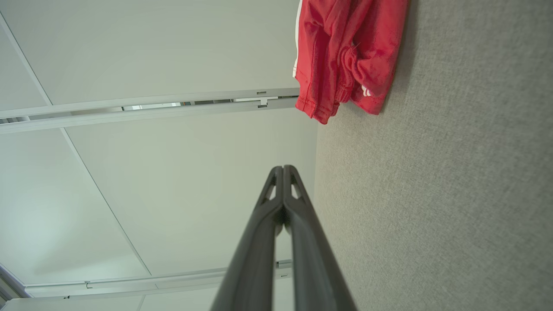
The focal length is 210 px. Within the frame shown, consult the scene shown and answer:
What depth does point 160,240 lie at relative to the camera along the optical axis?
33.48 inches

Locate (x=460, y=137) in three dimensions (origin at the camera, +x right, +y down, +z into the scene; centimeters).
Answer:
(12.3, -1.1, 13.9)

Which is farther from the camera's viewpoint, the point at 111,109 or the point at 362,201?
the point at 111,109

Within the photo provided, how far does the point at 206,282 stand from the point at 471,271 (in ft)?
3.507

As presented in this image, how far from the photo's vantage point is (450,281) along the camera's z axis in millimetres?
157

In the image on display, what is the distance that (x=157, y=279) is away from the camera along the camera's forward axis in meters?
0.944

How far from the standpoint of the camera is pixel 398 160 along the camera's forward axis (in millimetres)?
203

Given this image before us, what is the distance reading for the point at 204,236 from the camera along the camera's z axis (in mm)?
853

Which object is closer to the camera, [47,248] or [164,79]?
[164,79]

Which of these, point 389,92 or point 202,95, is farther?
point 202,95

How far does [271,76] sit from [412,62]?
18.18 inches

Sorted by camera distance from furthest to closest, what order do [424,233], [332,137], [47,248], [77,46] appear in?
1. [47,248]
2. [77,46]
3. [332,137]
4. [424,233]

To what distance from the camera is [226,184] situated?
74.9 centimetres

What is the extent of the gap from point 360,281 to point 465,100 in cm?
27.9

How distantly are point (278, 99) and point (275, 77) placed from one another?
0.199ft

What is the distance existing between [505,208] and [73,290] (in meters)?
1.499

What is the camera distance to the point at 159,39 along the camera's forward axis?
1.758 feet

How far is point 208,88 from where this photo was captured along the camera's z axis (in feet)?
1.967

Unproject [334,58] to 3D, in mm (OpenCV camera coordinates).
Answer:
(52, -84, 188)

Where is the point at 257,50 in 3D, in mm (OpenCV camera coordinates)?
(-48, -273, 563)

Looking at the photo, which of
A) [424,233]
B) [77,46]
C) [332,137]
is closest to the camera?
[424,233]

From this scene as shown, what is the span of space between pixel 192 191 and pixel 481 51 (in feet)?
2.559

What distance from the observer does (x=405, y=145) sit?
19.2 cm
